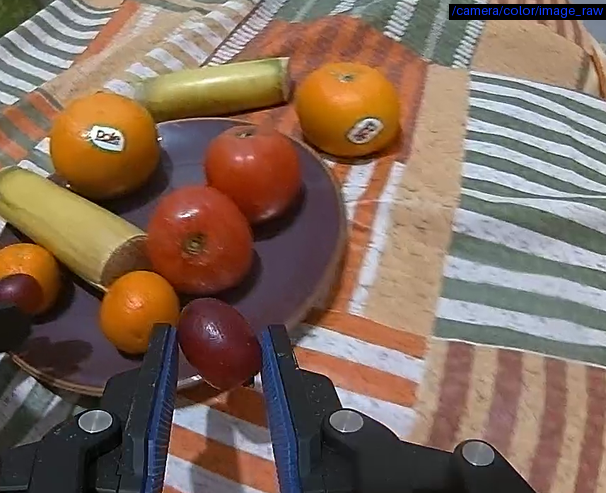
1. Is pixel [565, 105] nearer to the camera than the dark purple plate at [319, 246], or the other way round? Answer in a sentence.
Between the dark purple plate at [319, 246] and pixel [565, 105], the lens is nearest to the dark purple plate at [319, 246].
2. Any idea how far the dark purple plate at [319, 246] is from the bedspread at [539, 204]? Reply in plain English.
Straight-line distance, the dark purple plate at [319, 246] to the bedspread at [539, 204]: 0.124 metres.
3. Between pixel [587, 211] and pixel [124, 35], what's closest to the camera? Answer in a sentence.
The nearer to the camera, of pixel [587, 211] and pixel [124, 35], is pixel [587, 211].
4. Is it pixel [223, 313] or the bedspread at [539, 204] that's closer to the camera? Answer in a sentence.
The nearer to the camera, of pixel [223, 313] and the bedspread at [539, 204], is pixel [223, 313].
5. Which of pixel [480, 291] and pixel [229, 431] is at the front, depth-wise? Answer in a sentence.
In this photo, of pixel [480, 291] and pixel [229, 431], the one closer to the camera is pixel [229, 431].
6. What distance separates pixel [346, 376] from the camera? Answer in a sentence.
The distance between the camera and pixel [346, 376] comes out to 0.169 metres.
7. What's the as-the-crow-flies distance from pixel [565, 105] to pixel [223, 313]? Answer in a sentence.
The 3D distance between pixel [565, 105] and pixel [223, 313] comes to 0.308 metres.
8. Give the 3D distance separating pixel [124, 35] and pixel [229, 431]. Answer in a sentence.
The direct distance between pixel [124, 35] and pixel [229, 431] works out to 0.421 metres.
